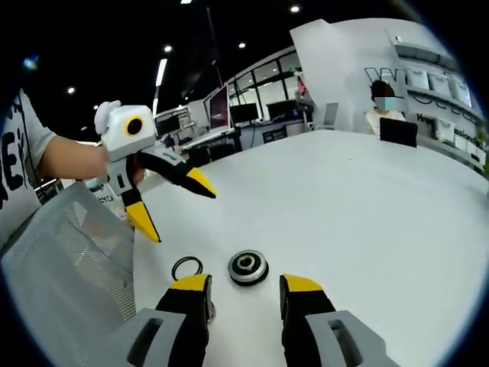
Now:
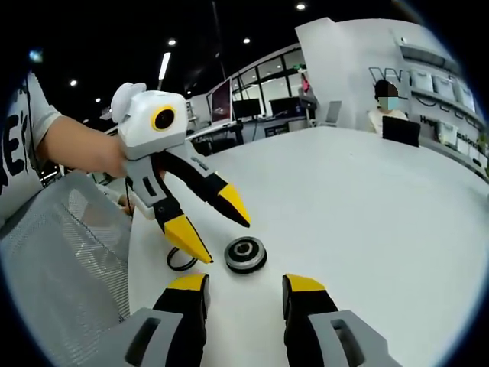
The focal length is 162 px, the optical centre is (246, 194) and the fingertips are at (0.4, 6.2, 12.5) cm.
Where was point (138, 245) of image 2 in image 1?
[143, 257]
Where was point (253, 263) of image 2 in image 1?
[256, 276]
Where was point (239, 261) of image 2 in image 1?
[242, 274]
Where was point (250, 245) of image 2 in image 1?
[253, 258]
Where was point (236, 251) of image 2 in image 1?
[239, 264]
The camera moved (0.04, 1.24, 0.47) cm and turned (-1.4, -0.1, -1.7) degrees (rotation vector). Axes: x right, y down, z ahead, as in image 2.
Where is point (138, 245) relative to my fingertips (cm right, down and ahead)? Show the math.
Same point in image 1: (143, 257)
Lens distortion: too large to triangulate
Estimated depth ≈ 21.7 cm
Right of the camera ≈ -17.9 cm
Down from the camera ≈ 8.4 cm
Offset = (right, down, depth) - fingertips = (-17.9, 8.4, 21.7) - (0.4, 6.2, 12.5) = (-18.3, 2.2, 9.2) cm
Between the fingers? no
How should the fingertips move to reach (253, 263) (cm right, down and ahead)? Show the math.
Same point in image 1: (256, 276)
Lens distortion: small
With the camera's turn undone = (256, 276) rotated by (1.4, 0.1, 1.7) degrees = (254, 271)
Shift in y = 271 - 263 = 8 px, too small to triangulate
Estimated depth ≈ 14.4 cm
Right of the camera ≈ 0.7 cm
Down from the camera ≈ 6.6 cm
Offset = (right, down, depth) - fingertips = (0.7, 6.6, 14.4) - (0.4, 6.2, 12.5) = (0.3, 0.4, 1.9) cm
Between the fingers? no
